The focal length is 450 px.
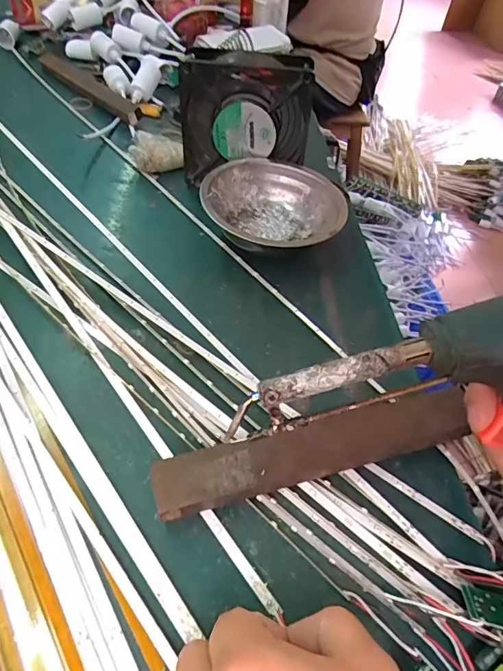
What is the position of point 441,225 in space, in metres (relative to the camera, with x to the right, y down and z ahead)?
(0.712, -0.412, 1.685)

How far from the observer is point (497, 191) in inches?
70.13

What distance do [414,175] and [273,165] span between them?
1.574 metres

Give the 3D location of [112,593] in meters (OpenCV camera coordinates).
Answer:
(-0.069, 0.128, 0.224)

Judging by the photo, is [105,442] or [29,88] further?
[29,88]

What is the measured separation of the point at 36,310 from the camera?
345 mm

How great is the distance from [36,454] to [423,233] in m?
1.094

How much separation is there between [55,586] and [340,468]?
0.163 meters

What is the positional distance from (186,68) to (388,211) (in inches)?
28.96

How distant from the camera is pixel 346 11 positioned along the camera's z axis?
103.8 centimetres

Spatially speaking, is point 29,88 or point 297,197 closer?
point 297,197

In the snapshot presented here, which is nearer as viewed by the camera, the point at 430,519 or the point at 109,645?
the point at 109,645

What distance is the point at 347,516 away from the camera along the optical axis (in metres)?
0.257

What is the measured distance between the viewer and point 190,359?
0.325m

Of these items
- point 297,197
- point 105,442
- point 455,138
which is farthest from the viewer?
point 455,138

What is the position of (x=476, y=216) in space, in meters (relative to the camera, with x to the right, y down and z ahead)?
(0.922, -0.487, 1.843)

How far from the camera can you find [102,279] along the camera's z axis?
35.4cm

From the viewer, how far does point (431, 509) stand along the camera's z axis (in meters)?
0.264

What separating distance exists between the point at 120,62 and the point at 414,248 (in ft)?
2.377

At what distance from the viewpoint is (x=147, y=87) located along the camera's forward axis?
583 millimetres

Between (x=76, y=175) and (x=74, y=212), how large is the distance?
6.4 centimetres

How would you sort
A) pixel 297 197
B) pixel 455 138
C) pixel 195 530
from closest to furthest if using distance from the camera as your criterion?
1. pixel 195 530
2. pixel 297 197
3. pixel 455 138

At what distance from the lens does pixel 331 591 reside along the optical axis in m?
0.233
